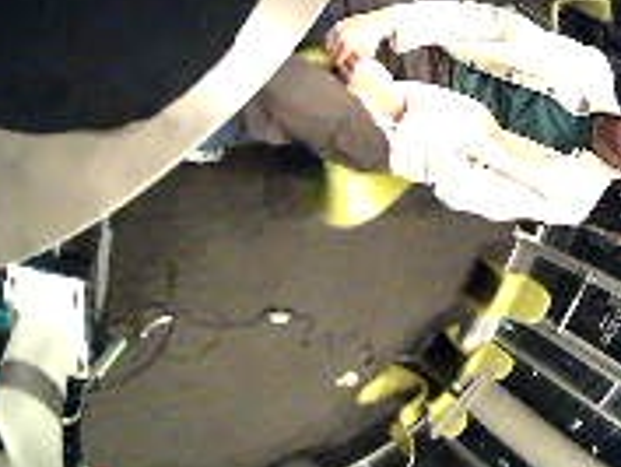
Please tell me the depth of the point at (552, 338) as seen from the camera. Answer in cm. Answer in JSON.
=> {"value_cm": 214.1}
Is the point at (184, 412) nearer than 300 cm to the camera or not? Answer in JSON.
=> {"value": true}
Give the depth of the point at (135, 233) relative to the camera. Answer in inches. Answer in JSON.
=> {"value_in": 36.2}
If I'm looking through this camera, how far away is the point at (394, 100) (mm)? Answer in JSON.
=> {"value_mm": 461}
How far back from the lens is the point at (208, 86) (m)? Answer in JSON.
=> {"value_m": 0.242}
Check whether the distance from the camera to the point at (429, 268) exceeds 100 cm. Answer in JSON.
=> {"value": true}
